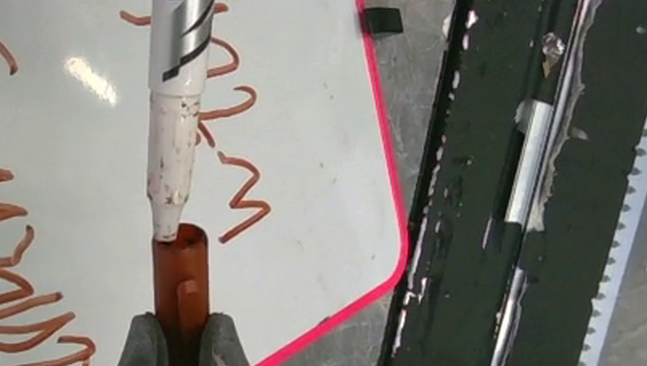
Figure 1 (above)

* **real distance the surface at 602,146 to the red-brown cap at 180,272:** 356 millimeters
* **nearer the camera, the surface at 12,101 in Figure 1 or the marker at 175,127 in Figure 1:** The marker at 175,127 in Figure 1
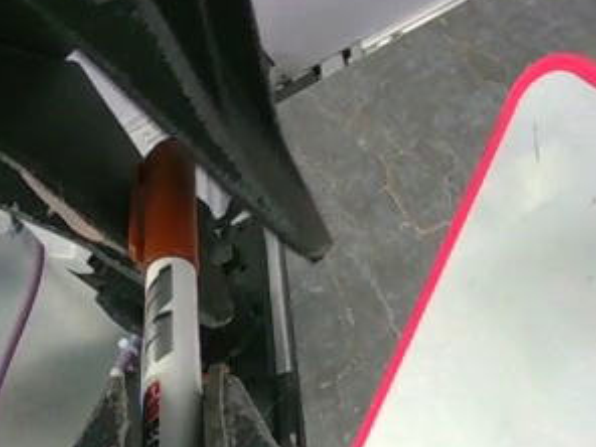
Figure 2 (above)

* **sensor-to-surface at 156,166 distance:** 195 millimeters
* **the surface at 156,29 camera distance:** 158 millimeters
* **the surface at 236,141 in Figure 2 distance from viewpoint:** 177 millimeters
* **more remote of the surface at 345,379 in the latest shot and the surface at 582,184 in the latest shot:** The surface at 345,379 in the latest shot
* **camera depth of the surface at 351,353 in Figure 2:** 569 millimeters
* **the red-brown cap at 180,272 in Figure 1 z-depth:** 127 millimeters
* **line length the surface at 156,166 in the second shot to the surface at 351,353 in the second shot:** 392 millimeters
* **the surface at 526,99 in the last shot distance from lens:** 333 millimeters
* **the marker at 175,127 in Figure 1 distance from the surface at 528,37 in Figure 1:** 335 millimeters
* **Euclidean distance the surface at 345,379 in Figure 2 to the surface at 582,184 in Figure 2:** 282 millimeters
